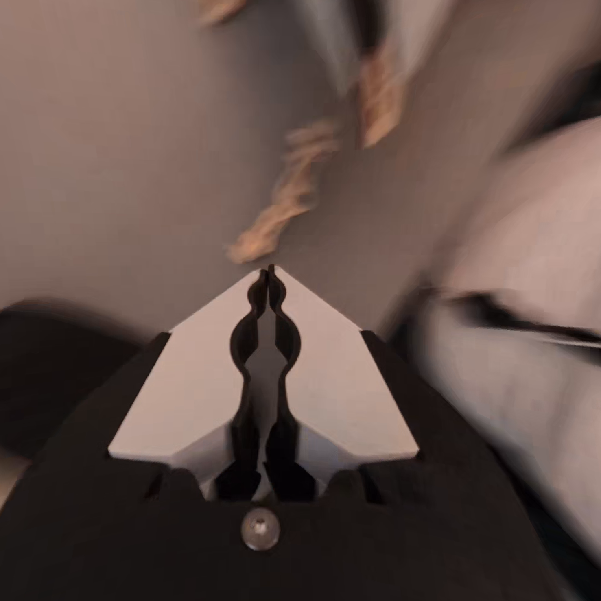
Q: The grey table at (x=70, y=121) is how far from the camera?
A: In camera coordinates, the grey table at (x=70, y=121) has a depth of 145 mm.
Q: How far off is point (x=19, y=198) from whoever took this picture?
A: In camera coordinates, point (x=19, y=198) has a depth of 153 mm.
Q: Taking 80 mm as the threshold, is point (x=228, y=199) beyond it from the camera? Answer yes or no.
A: Yes.
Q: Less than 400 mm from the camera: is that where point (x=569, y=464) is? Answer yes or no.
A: Yes.
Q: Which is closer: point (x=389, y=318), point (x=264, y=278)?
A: Of point (x=389, y=318) and point (x=264, y=278), nearest the camera position is point (x=264, y=278).
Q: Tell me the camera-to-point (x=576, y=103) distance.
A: Point (x=576, y=103) sits 198 mm from the camera.
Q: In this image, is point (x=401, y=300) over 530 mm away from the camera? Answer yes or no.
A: No.
